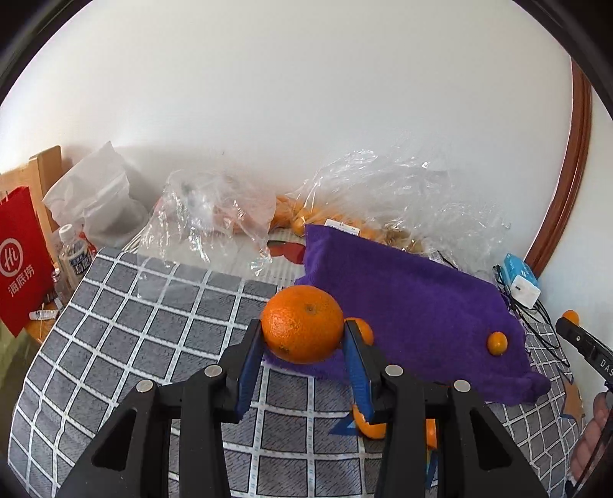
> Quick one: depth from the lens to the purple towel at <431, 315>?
Around 0.283 m
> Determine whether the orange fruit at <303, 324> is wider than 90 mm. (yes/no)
No
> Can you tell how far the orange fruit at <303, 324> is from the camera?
Around 0.101 m
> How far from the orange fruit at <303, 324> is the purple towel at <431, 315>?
Around 0.256 m
